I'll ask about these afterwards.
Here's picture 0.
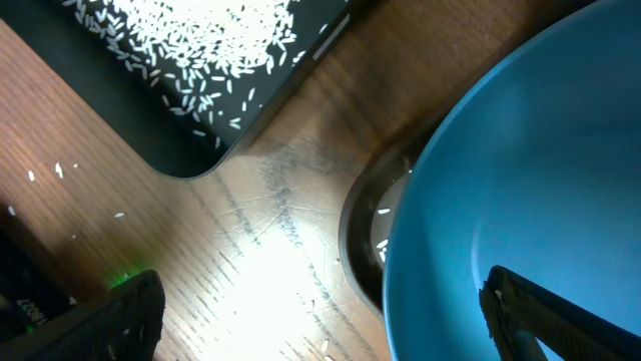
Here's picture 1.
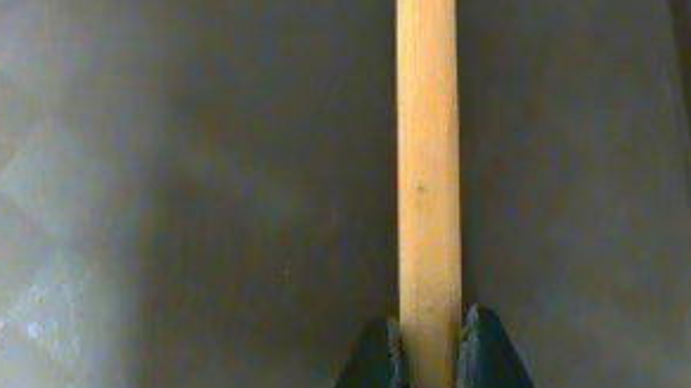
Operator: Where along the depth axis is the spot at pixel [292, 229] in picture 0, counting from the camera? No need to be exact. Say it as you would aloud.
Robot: One hundred seventy-eight millimetres.
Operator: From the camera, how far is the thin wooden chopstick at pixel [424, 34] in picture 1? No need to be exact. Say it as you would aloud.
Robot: Ninety-nine millimetres.
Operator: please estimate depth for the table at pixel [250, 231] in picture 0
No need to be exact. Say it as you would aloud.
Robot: One hundred eighty-three millimetres.
